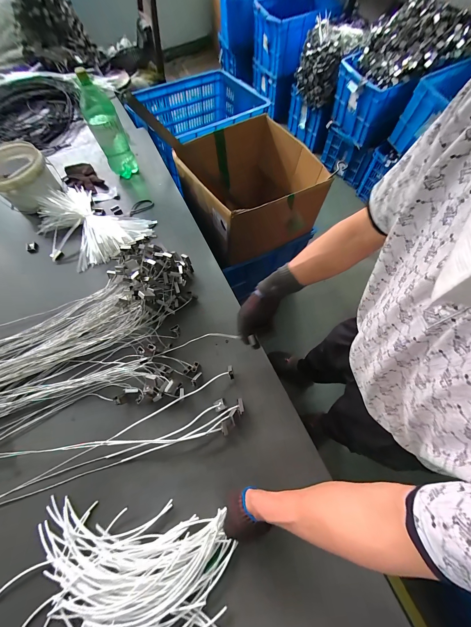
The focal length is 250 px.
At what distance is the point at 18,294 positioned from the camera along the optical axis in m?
0.84

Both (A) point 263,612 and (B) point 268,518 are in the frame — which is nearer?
(B) point 268,518

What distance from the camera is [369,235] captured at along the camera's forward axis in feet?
1.50

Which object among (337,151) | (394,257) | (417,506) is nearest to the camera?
(417,506)

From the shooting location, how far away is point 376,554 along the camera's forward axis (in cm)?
28.8

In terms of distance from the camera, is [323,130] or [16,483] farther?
[323,130]

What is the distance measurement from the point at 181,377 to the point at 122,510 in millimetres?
322

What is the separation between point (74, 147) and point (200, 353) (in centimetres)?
126.3

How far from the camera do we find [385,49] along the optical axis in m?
1.62

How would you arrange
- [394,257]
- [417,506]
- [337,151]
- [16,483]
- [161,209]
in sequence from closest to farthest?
1. [417,506]
2. [394,257]
3. [16,483]
4. [161,209]
5. [337,151]

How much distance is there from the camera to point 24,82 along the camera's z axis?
1523 mm

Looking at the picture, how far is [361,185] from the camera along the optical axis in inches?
78.36

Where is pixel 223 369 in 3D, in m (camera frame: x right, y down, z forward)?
(-0.033, 0.153, 0.689)

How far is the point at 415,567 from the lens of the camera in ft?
0.87

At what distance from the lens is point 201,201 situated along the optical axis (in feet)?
3.66

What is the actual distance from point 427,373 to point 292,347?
3.642 ft

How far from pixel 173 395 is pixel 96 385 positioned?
221mm

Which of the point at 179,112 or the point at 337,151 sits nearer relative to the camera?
the point at 179,112

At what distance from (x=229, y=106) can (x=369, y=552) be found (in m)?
2.21

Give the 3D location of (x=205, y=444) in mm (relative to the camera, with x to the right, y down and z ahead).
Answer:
(-76, 328, 628)

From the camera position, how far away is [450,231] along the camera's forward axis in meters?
0.25

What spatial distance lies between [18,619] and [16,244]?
3.529 feet

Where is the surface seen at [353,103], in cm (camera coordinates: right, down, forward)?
(86.9, -155.1, 184.7)
